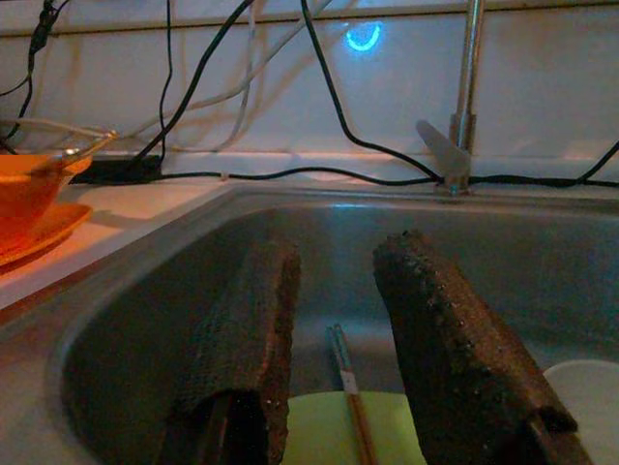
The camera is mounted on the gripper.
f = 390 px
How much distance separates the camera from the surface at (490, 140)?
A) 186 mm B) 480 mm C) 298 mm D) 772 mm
B)
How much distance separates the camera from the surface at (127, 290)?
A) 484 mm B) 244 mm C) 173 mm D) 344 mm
B)
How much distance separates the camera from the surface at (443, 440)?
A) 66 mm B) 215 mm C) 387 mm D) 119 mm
A)
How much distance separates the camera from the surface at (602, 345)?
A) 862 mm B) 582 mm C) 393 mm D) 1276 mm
C)
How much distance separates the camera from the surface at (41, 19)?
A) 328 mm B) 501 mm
B)
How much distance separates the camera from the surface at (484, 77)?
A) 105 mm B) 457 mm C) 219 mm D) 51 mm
B)
